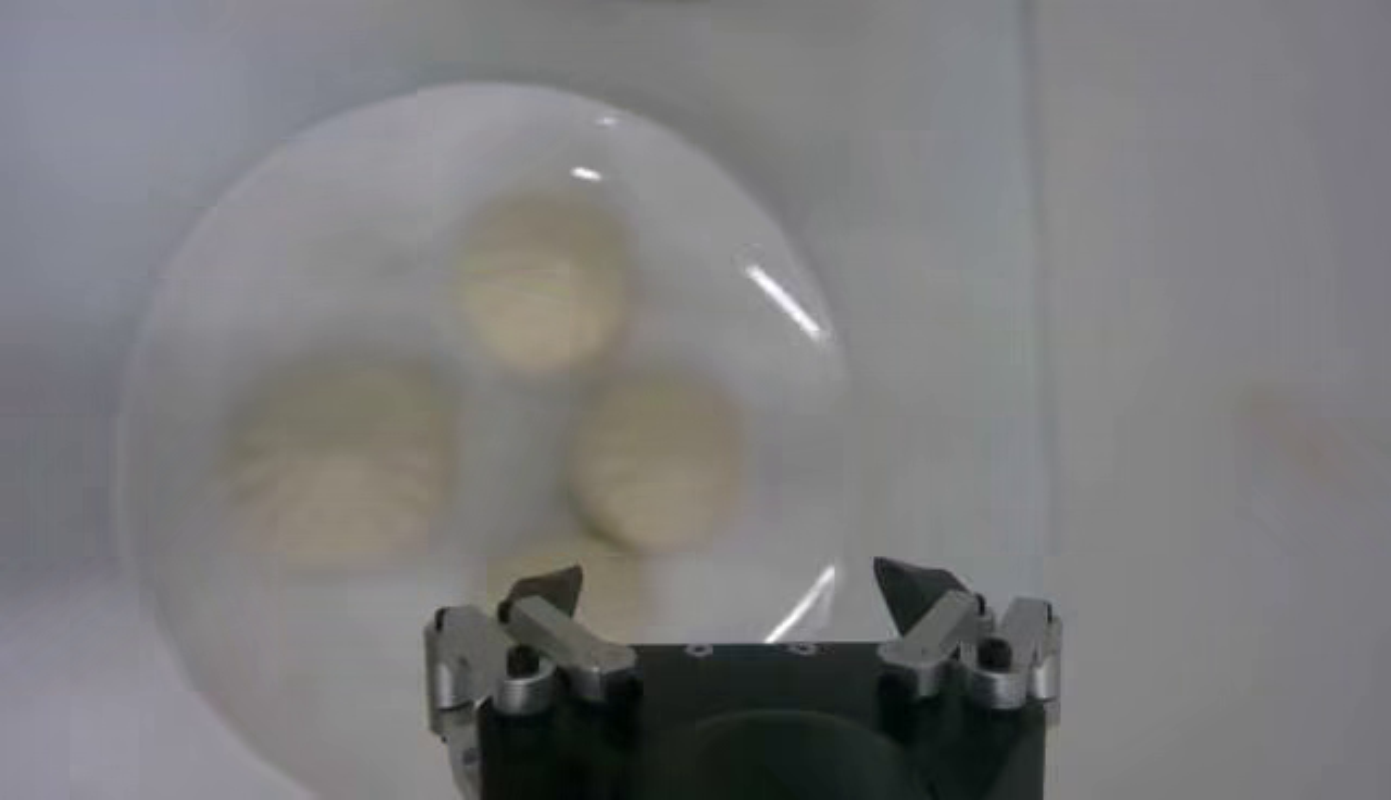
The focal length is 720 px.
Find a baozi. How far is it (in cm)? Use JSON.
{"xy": [655, 459], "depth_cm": 34.0}
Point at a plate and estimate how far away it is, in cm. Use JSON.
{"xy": [261, 261], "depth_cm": 26.4}
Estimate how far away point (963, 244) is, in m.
0.447
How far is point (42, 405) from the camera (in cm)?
24.8
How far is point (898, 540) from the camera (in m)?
0.404
